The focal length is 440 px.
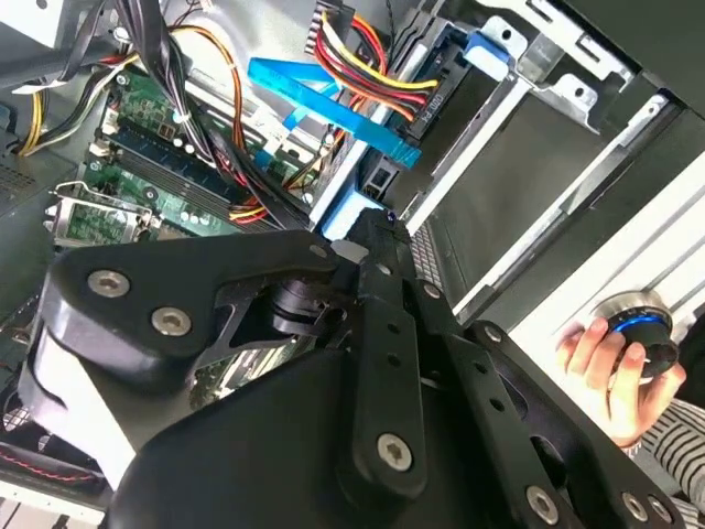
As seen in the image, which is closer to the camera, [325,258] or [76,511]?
[325,258]

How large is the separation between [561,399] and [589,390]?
1.089 feet

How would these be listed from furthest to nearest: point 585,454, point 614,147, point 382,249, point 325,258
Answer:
1. point 614,147
2. point 382,249
3. point 325,258
4. point 585,454

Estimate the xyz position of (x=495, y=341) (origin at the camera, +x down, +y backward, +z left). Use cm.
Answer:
(2.1, -11.4, -3.8)

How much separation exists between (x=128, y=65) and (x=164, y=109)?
35mm

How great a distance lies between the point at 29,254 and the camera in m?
0.333

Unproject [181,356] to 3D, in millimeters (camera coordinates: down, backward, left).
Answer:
(14, -66, 26)

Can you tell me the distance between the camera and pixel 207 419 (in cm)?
6.2

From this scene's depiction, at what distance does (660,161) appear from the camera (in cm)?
15.9

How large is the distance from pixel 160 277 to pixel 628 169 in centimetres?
16.5

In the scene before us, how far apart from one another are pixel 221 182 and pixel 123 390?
0.272m

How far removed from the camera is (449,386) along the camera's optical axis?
0.297 feet

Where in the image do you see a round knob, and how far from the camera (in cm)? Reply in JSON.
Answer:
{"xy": [639, 320], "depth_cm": 38.7}

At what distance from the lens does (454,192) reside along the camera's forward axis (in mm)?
332

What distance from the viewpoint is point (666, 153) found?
157mm

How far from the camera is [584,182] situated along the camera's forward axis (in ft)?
0.561

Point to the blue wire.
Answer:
(332, 101)

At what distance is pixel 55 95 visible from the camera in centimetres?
31.0

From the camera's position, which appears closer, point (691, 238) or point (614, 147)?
point (614, 147)
